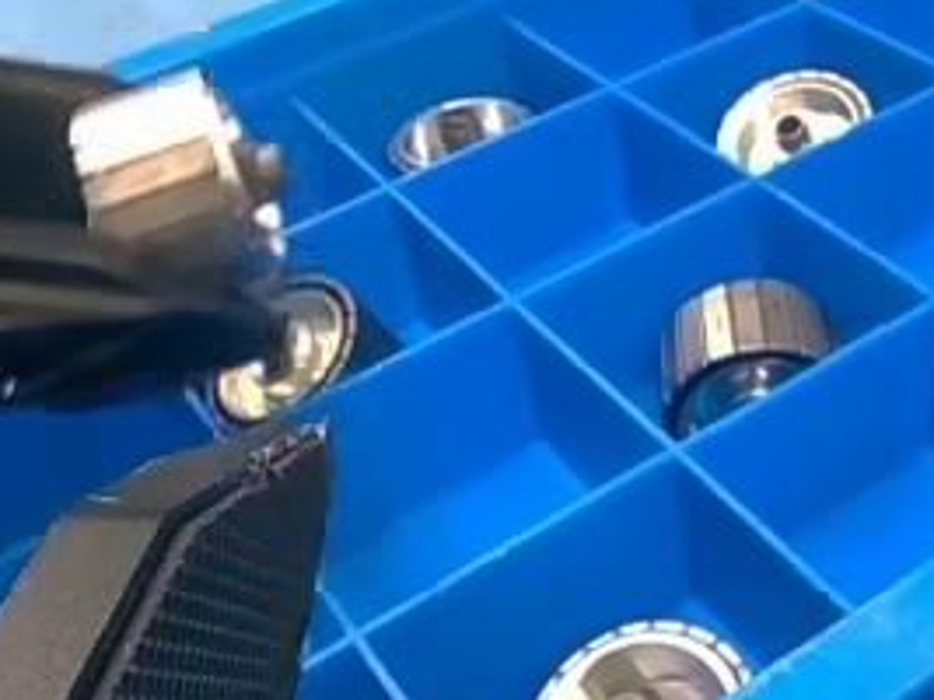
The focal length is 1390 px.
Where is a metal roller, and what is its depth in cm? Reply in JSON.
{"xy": [743, 337], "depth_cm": 26.3}
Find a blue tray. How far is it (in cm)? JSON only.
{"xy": [921, 523], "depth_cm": 26.2}
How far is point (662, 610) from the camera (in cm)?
24.4
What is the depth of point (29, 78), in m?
0.216
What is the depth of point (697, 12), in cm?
40.2
